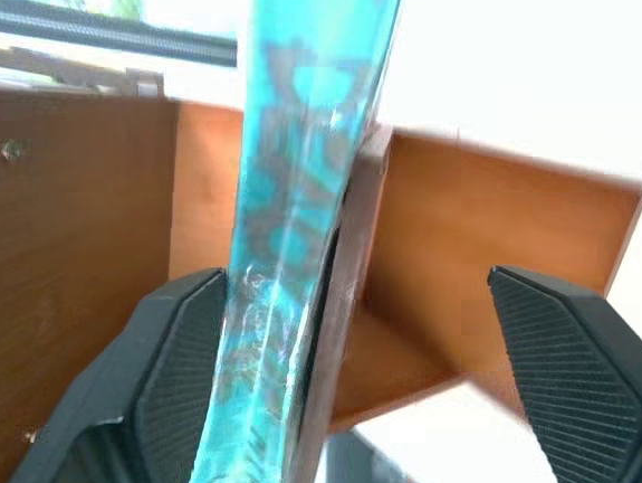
[INFO] shallower of the point at 267,337 and the point at 557,319: The point at 557,319.
[INFO] far object the book at 284,201 vs the point at 168,334: The book at 284,201.
[INFO] closer to camera (the point at 350,230 vs the point at 635,346): The point at 635,346.
[INFO] less depth (the point at 22,354 vs the point at 566,405): The point at 566,405.
[INFO] distance the point at 566,405 to the book at 284,201: 6.4 centimetres.
[INFO] the point at 267,337 ↔ the point at 22,354 distance: 17.9 centimetres.
[INFO] distance from the point at 168,334 to the point at 350,230: 5.0 centimetres.
